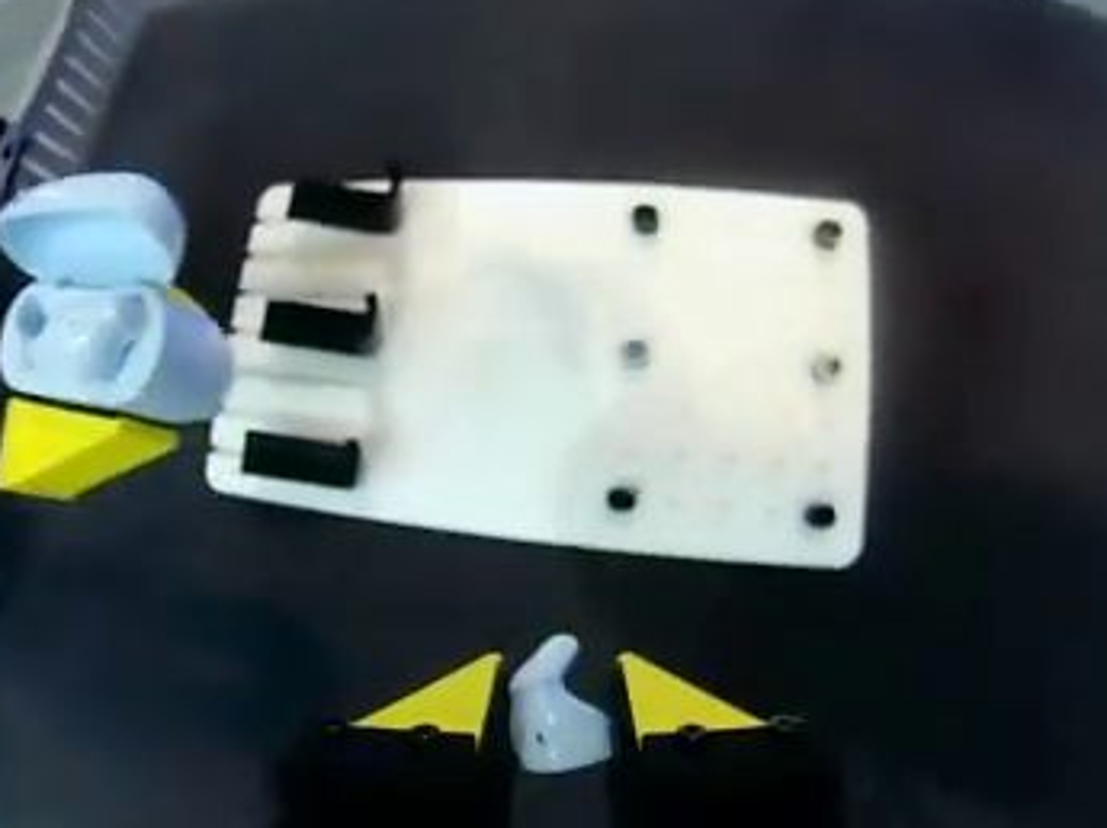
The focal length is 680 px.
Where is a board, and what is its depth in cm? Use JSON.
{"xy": [563, 364], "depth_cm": 28.2}
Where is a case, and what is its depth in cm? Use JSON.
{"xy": [113, 338], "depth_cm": 10.1}
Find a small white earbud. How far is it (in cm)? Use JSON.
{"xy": [550, 714], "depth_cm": 9.3}
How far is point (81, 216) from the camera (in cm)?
9.4
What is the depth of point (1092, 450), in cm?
25.3
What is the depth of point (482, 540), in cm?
28.0
